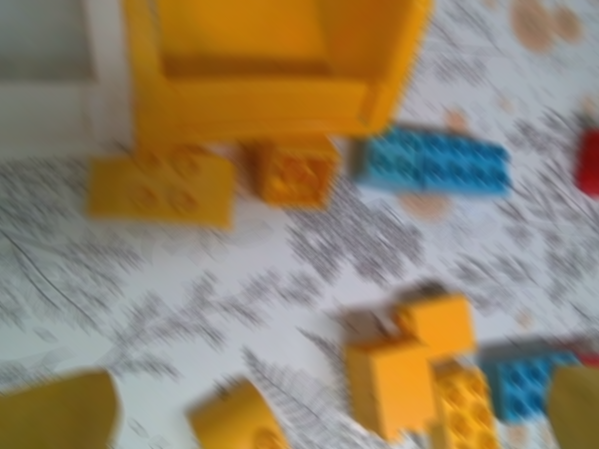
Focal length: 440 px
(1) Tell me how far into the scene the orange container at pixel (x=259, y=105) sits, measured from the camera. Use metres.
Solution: 0.184 m
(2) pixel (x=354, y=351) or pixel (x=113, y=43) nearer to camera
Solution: Pixel (x=113, y=43)
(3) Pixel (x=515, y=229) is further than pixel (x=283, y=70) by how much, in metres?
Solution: 0.047 m
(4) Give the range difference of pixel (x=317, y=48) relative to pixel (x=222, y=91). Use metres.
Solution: 0.071 m
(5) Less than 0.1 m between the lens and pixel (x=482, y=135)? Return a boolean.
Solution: False
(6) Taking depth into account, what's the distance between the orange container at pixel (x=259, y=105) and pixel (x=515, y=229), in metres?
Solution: 0.196 m
